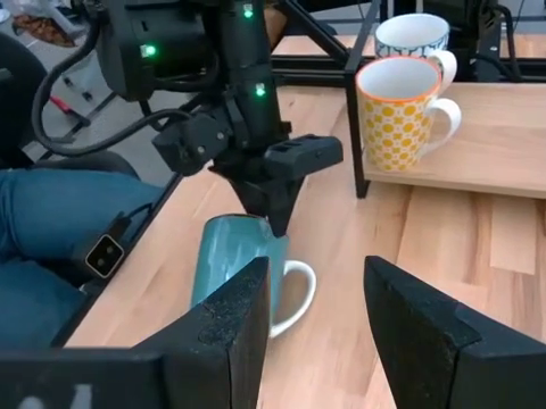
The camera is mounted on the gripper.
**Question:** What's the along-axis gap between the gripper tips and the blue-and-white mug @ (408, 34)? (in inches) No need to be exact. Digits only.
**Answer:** 15

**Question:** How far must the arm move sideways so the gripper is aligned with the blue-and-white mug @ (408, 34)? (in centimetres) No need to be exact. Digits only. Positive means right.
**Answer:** 13

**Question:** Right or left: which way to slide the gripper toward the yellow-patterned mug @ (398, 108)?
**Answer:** right

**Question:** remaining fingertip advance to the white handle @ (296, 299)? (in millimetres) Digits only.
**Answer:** 249

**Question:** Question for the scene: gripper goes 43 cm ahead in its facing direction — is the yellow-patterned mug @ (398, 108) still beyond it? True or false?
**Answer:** false

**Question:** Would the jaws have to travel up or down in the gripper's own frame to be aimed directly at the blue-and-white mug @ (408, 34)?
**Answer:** up

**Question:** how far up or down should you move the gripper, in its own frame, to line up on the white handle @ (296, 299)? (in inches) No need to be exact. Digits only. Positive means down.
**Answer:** 7

